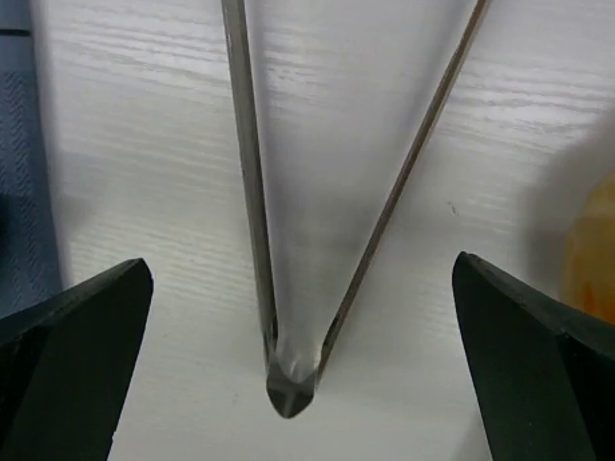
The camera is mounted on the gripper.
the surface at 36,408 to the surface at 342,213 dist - 5.4 inches
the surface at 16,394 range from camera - 3.4 inches
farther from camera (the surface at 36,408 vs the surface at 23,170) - the surface at 23,170
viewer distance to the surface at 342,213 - 8.2 inches
